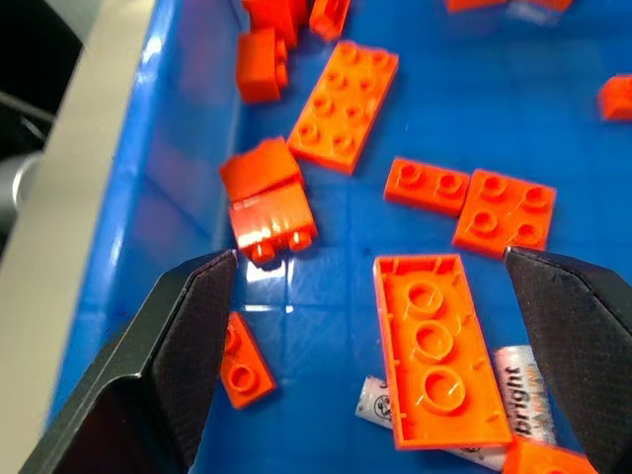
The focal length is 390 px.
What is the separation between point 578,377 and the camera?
7.4 cm

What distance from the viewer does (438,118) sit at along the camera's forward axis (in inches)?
7.10

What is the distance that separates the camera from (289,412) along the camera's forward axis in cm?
13.9

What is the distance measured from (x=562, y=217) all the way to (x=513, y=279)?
2.96 inches

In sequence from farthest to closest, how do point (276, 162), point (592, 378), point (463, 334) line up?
point (276, 162) > point (463, 334) > point (592, 378)

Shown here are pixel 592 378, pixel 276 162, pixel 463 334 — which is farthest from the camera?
pixel 276 162

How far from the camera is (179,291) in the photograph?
7.2 centimetres

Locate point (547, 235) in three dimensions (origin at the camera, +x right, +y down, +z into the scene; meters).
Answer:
(0.093, 0.000, 0.153)

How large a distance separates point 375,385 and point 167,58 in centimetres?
13.2

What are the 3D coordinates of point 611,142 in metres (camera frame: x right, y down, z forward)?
(0.130, -0.041, 0.167)

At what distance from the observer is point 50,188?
0.629 feet

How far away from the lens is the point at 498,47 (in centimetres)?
19.4

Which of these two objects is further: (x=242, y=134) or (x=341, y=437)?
(x=242, y=134)

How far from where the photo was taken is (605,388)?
0.07 meters

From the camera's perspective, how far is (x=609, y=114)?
0.554ft

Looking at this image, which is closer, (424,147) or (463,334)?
(463,334)

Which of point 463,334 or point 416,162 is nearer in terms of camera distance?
point 463,334

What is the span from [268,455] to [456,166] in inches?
5.44

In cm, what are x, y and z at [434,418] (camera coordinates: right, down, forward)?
(3.7, 5.5, 11.6)

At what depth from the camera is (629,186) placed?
15.8 cm

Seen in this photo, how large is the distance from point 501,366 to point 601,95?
0.451 ft

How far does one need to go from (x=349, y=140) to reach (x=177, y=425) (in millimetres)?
132

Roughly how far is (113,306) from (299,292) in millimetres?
75
